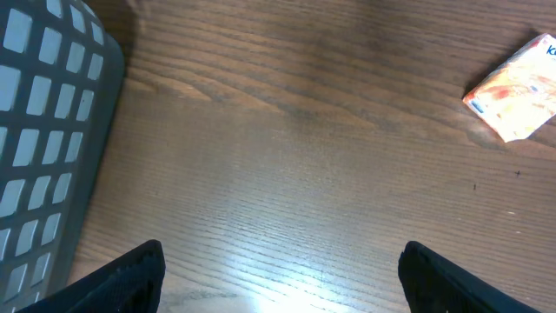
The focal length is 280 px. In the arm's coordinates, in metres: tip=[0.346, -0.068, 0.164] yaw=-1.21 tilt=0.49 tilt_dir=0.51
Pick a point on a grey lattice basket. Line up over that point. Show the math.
Grey lattice basket: at (61, 56)
Spot straight below the gripper: (293, 197)
Error right in the picture ≈ -0.164 m
Error up in the picture ≈ 0.108 m
Picture right, in the arm's axes = (cos(yaw), sin(yaw)) = (cos(-1.21), sin(-1.21)) = (0.353, -0.936)
Picture up, in the arm's axes = (-sin(yaw), cos(yaw)) = (0.936, 0.353)
Move = error right × picture right + error up × picture up = -0.164 × (0.353, -0.936) + 0.108 × (0.936, 0.353) = (0.043, 0.192) m
New position = tip + move = (0.346, -0.068) + (0.043, 0.192) = (0.389, 0.124) m
Length of the move = √(0.043² + 0.192²) = 0.197 m
Already lined up (within 0.02 m)? 0.197 ≥ 0.02, so no
